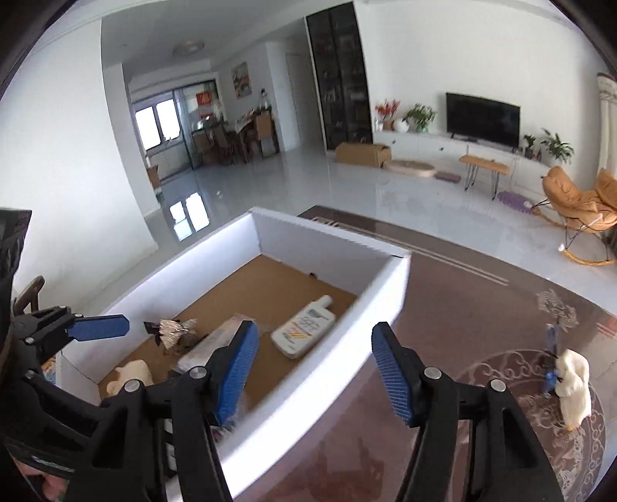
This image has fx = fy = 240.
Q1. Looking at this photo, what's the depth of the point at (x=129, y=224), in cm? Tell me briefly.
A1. In camera coordinates, the point at (x=129, y=224) has a depth of 152.1 centimeters.

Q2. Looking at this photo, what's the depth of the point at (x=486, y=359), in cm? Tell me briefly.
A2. In camera coordinates, the point at (x=486, y=359) has a depth of 22.7 centimeters.

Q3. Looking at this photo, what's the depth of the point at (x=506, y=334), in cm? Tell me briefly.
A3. In camera coordinates, the point at (x=506, y=334) has a depth of 24.3 centimeters.

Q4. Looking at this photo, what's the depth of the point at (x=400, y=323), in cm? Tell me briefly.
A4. In camera coordinates, the point at (x=400, y=323) has a depth of 30.3 centimeters.

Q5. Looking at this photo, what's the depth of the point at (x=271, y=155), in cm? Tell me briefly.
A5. In camera coordinates, the point at (x=271, y=155) has a depth of 413.9 centimeters.

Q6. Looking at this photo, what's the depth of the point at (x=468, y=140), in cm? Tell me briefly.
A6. In camera coordinates, the point at (x=468, y=140) has a depth of 196.7 centimeters.

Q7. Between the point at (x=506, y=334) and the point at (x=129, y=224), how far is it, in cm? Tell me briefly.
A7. distance from the point at (x=129, y=224) to the point at (x=506, y=334) is roughly 224.4 centimeters

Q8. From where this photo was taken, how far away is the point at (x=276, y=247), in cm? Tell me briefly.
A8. The distance from the camera to the point at (x=276, y=247) is 43.5 centimeters.

